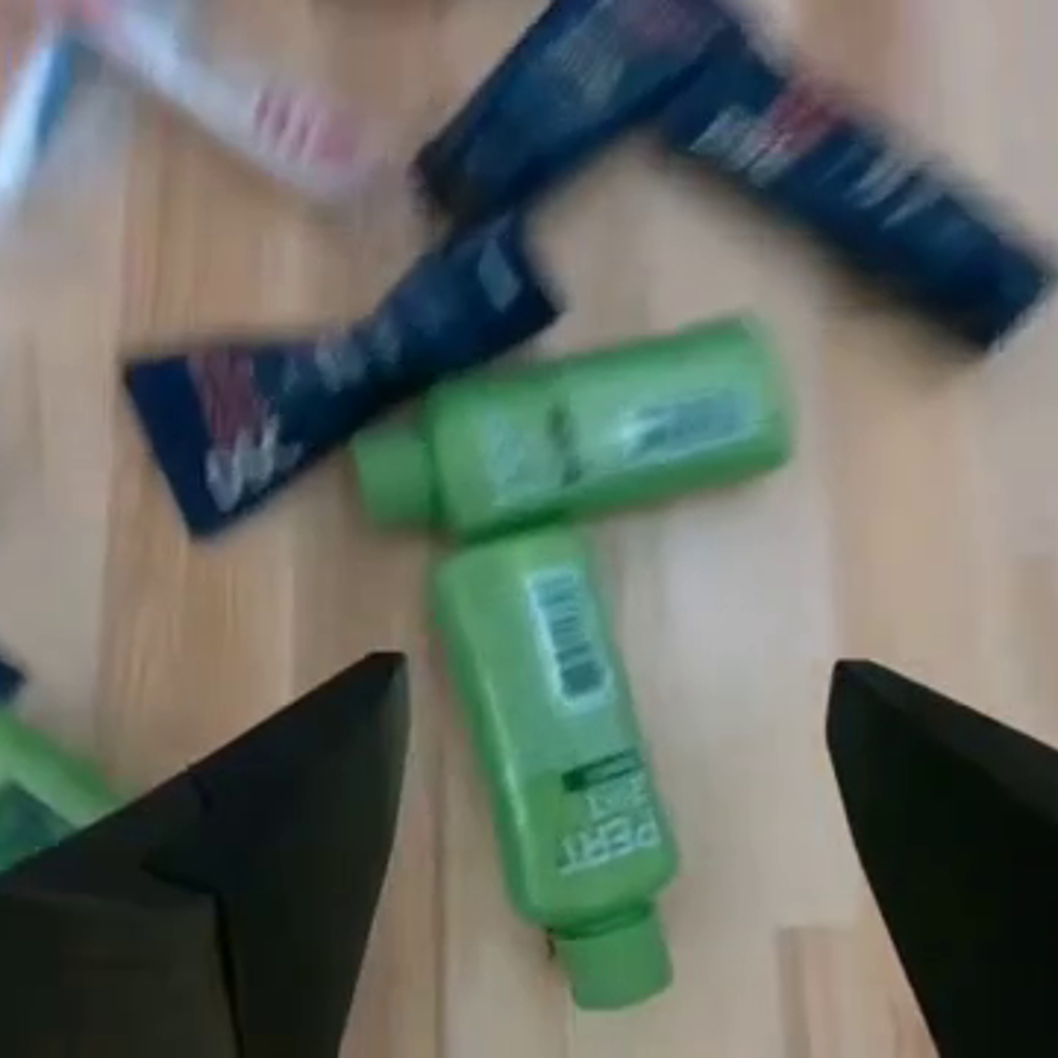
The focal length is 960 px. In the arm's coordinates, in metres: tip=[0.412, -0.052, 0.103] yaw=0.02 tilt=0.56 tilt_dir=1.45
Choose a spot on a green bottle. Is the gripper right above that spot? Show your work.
Green bottle: pixel (583, 833)
Going straight down, the gripper lands at: (546, 706)
Offset right in the image ~ 0.007 m
Offset up in the image ~ -0.025 m
Image right, in the arm's axes = (cos(yaw), sin(yaw)) = (cos(0.02), sin(0.02)) = (1.000, 0.020)
Image up, in the arm's axes = (-sin(yaw), cos(yaw)) = (-0.020, 1.000)
Move = offset right * image right + offset up * image up = 0.007 * (1.000, 0.020) + (-0.025) * (-0.020, 1.000) = (0.007, -0.025) m
Target = tip + move = (0.412, -0.052) + (0.007, -0.025) = (0.419, -0.077) m
Length of the move = sqrt(0.007**2 + (-0.025)**2) = 0.026 m
Lined up (within 0.02 m)? 0.026 >= 0.02, so no
